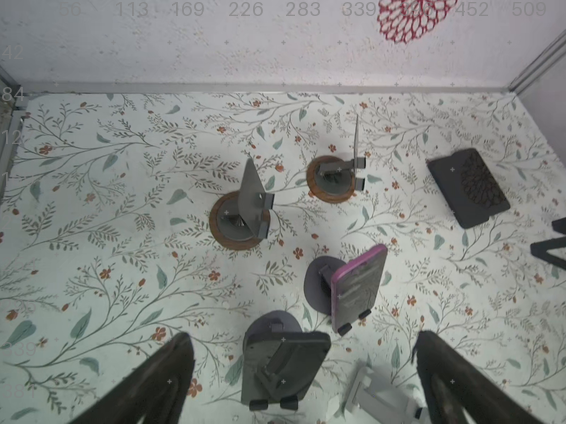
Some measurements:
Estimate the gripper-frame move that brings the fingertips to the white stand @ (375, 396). Right 8.6 centimeters, then down 23.8 centimeters, then forward 10.3 centimeters
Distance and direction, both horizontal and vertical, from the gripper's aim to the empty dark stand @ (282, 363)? Left 2.0 centimeters, then down 11.8 centimeters
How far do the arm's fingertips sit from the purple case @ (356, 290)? Approx. 19.1 centimeters
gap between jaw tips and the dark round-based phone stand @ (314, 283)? Approx. 27.7 centimeters
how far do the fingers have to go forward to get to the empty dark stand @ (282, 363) Approx. 6.9 centimeters
